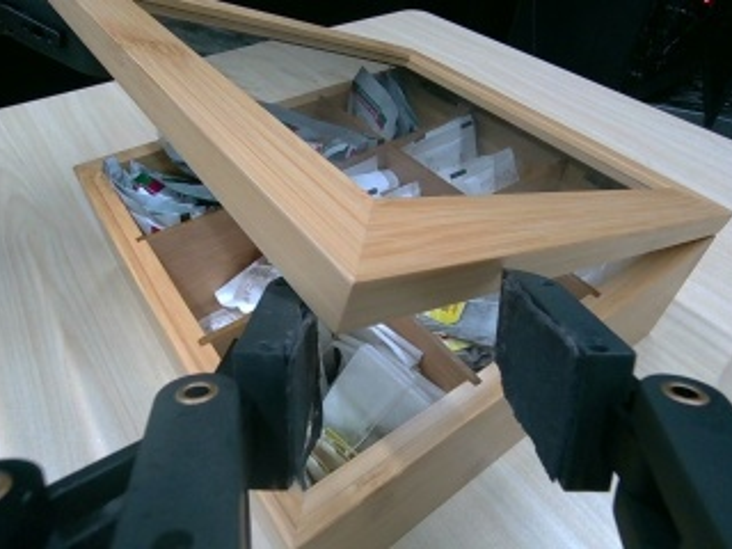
From the viewpoint of this photo, the box seen at (419, 465) is 16 cm away.
Measured from the camera, the point at (211, 138) sits behind the point at (268, 357) by 3 cm.
Along the camera's viewing axis, the point at (259, 154) is 10 cm out.
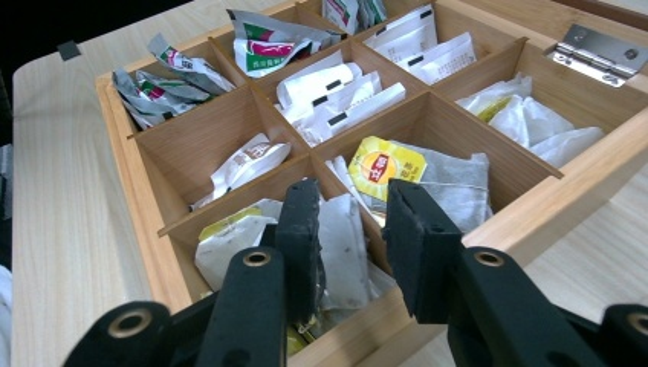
From the viewpoint of this photo, the point at (225, 164) is 21 cm away.
Measured from the camera, the point at (498, 34) sits behind the tea bag seen at (336, 246) by 8 cm.
Along the camera's viewing axis, the point at (194, 213) is 14 cm out.
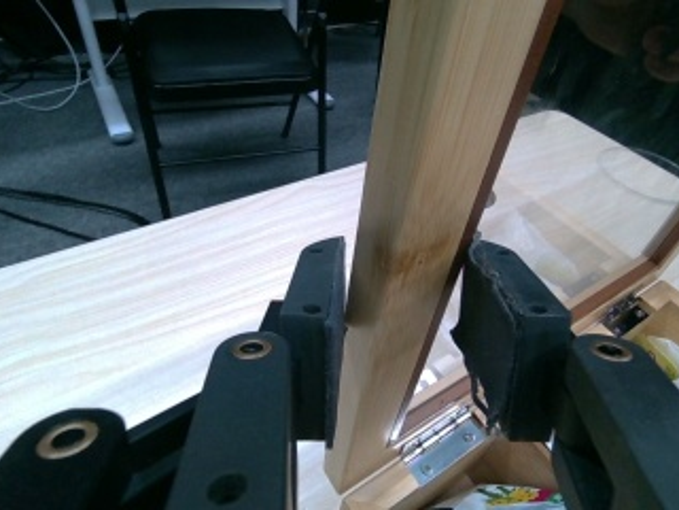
From the viewpoint of this photo, the point at (255, 117) is 174 cm away.
Measured from the camera, the point at (181, 83) sits behind the bar seen at (438, 160) by 95 cm.
Along the camera's viewing axis, the point at (508, 470) is 20 cm out.
